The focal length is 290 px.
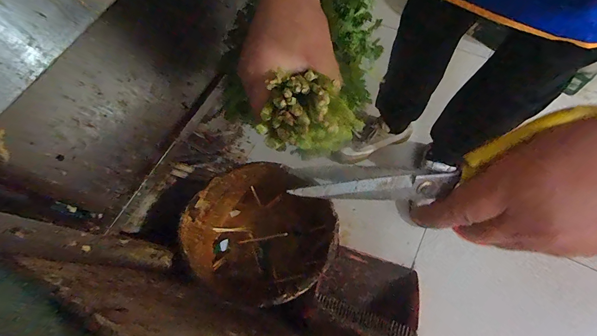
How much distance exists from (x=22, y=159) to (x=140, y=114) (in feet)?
0.417

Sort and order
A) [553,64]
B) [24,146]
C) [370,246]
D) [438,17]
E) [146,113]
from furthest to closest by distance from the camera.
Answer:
[370,246]
[438,17]
[553,64]
[146,113]
[24,146]

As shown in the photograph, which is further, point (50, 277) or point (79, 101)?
point (50, 277)

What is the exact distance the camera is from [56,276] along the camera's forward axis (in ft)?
1.133

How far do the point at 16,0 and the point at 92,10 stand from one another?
42mm

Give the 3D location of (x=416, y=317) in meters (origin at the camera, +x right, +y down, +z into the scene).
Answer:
(0.287, 0.364, 0.714)

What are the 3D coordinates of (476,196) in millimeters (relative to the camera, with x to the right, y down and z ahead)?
(111, 17, 183)

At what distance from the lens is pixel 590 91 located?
3.352 feet

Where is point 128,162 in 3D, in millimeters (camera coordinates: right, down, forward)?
(-221, -8, 380)

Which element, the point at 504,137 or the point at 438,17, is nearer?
the point at 504,137

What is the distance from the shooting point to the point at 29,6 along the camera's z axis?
0.168 m

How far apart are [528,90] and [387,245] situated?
523 millimetres

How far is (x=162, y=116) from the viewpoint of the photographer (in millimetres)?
400

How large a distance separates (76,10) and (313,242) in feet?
2.083

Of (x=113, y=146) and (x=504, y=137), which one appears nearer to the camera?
(x=504, y=137)

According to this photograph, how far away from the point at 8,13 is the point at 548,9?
0.577 m

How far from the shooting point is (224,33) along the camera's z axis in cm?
41.5

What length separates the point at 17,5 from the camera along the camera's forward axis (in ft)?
0.533

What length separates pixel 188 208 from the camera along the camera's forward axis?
23.30 inches

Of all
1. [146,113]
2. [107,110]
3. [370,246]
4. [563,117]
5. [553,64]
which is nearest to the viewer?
[563,117]

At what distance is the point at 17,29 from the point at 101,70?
5.41 inches

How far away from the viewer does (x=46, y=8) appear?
175mm

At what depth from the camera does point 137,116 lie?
1.194ft
